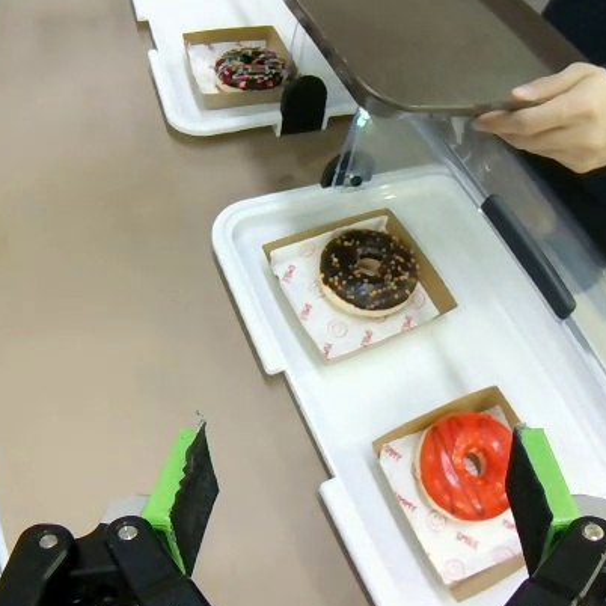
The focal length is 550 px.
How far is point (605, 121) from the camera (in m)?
0.366
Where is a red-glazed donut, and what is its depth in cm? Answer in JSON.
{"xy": [463, 439], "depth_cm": 42.3}
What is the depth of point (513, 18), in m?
0.489
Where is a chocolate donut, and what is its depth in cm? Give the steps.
Location: (370, 269)
Edge pixels: (321, 273), (416, 273)
Size in the image = 416 - 321 = 95 px
True size ≈ 9.0 cm
Distance = focal length × true size / size in the image = 550 × 9.0 / 95 = 52.1 cm
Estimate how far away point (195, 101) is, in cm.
60.9
